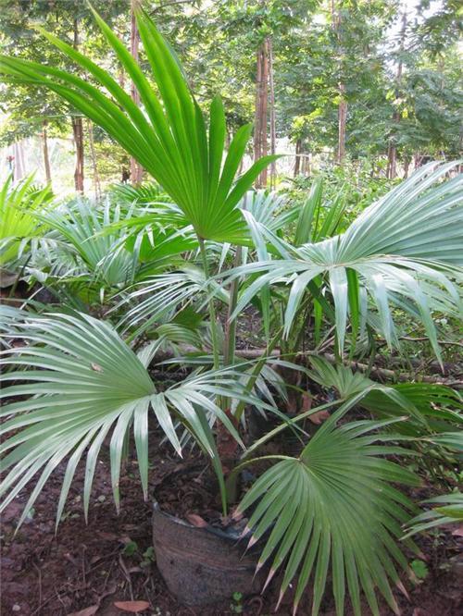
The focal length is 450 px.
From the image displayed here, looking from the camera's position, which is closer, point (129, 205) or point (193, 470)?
point (193, 470)

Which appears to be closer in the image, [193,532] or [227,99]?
[193,532]

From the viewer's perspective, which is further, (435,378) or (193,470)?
(435,378)

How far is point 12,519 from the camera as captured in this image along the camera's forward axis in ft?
4.71

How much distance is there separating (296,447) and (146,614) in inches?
27.4

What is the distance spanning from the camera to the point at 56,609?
116 cm

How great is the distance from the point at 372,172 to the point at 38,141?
1773 cm

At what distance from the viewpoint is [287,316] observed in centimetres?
75

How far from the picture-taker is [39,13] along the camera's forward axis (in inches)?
212

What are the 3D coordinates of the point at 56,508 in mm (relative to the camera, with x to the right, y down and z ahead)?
(-583, 666, 1503)

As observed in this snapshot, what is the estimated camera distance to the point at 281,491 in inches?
37.3

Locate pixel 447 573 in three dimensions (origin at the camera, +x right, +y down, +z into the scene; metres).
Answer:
(0.60, 0.73, 1.25)

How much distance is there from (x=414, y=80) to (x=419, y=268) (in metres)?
6.00

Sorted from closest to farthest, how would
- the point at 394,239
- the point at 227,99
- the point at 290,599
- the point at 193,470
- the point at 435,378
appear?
the point at 394,239
the point at 290,599
the point at 193,470
the point at 435,378
the point at 227,99

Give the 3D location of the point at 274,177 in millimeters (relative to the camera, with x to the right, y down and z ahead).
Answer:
(405, -1231, 4254)

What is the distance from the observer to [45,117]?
31.4 inches

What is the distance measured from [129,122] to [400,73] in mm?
6708

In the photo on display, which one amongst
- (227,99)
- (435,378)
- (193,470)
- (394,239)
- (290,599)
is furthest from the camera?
(227,99)

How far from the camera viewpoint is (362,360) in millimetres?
2084

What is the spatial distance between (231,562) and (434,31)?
5.96 metres

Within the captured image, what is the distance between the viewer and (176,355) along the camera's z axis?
1420 mm

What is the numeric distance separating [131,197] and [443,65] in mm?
10480

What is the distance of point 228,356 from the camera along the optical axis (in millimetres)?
1219
